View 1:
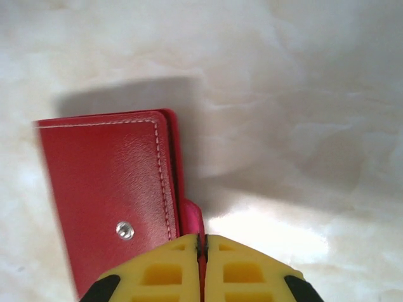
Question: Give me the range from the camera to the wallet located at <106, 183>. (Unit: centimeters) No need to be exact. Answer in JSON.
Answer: {"answer_cm": 11}

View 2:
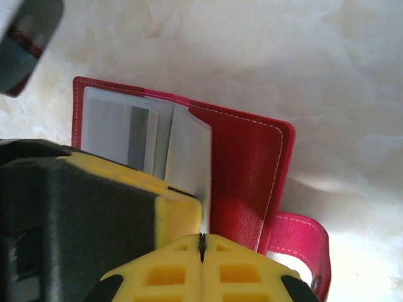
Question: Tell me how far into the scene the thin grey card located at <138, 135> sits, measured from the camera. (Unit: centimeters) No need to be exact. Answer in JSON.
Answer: {"answer_cm": 16}

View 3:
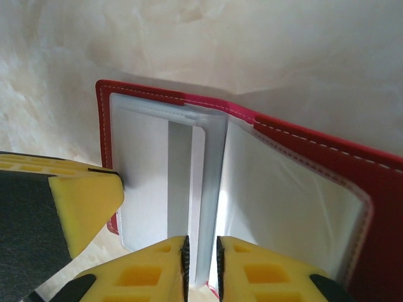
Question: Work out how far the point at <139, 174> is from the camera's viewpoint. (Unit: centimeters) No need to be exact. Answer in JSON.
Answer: {"answer_cm": 13}

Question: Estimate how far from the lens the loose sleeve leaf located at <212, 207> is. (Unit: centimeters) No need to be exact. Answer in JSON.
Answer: {"answer_cm": 12}

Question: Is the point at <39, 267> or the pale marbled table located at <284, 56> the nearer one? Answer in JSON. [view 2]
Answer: {"answer": "point at <39, 267>"}

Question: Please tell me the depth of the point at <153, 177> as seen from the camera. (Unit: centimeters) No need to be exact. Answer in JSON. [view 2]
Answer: {"answer_cm": 13}

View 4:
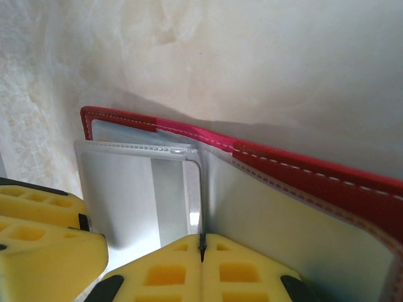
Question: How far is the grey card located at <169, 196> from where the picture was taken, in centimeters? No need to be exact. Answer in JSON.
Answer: {"answer_cm": 10}

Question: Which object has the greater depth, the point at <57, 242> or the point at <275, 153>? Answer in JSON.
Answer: {"answer": "point at <57, 242>"}

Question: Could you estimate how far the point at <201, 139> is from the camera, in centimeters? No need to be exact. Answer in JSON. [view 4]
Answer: {"answer_cm": 9}

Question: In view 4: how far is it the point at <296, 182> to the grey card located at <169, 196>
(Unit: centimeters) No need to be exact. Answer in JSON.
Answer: {"answer_cm": 5}

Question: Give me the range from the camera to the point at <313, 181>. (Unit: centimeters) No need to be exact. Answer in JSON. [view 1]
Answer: {"answer_cm": 11}

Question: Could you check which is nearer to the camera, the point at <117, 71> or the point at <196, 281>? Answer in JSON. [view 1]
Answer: {"answer": "point at <196, 281>"}

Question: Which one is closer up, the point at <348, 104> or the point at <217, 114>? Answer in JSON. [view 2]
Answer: {"answer": "point at <348, 104>"}

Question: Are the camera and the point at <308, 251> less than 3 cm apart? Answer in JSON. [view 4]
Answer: {"answer": false}

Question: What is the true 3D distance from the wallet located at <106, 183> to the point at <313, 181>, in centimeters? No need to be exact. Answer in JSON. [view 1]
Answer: {"answer_cm": 9}

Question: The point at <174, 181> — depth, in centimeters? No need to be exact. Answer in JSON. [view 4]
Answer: {"answer_cm": 10}

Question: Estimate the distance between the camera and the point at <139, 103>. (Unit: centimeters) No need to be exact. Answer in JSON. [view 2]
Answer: {"answer_cm": 16}

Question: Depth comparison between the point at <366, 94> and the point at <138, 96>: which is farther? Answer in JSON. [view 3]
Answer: {"answer": "point at <138, 96>"}

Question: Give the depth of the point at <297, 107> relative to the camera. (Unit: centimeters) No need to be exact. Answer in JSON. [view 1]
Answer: {"answer_cm": 10}

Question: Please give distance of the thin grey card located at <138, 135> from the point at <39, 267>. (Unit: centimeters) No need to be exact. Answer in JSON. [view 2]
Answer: {"answer_cm": 10}

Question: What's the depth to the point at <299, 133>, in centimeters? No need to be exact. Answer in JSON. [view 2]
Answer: {"answer_cm": 12}

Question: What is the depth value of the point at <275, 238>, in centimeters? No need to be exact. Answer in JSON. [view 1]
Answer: {"answer_cm": 12}

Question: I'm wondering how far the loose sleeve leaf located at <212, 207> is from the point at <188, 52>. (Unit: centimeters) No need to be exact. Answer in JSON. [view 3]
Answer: {"answer_cm": 7}

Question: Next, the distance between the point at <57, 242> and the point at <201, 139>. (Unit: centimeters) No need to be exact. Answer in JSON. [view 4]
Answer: {"answer_cm": 6}

